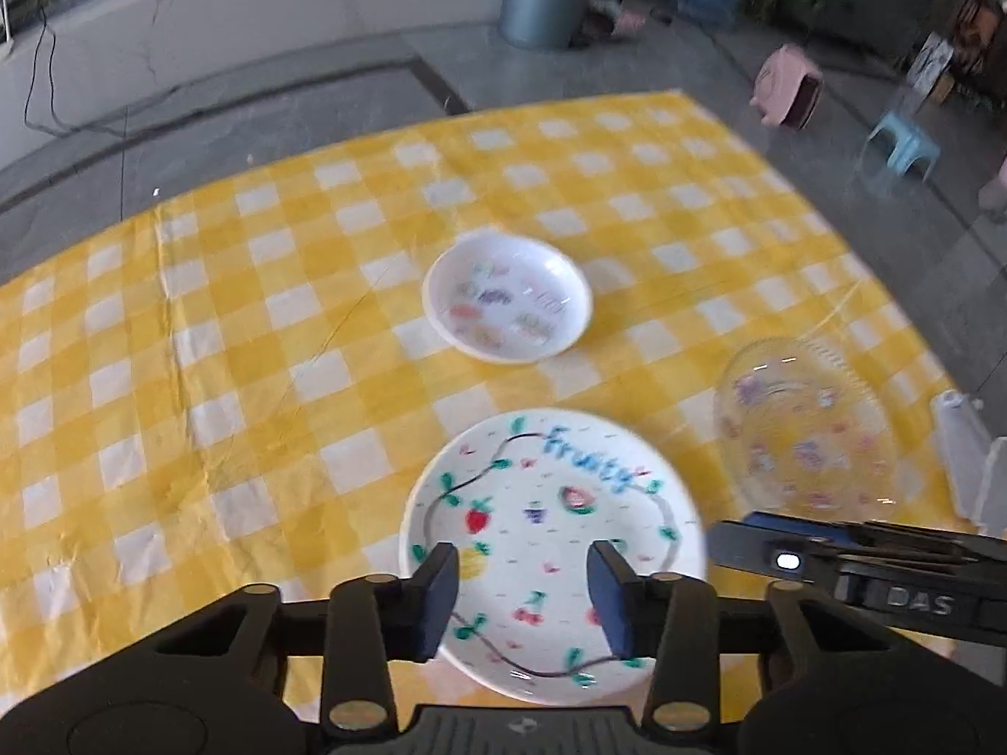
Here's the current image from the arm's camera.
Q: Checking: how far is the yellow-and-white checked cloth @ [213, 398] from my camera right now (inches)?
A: Around 10.6 inches
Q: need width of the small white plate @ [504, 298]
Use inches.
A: Around 3.9 inches
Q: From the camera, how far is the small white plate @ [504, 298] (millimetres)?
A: Around 327 millimetres
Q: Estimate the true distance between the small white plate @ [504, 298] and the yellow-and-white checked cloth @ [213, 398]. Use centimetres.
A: Around 18.0 centimetres
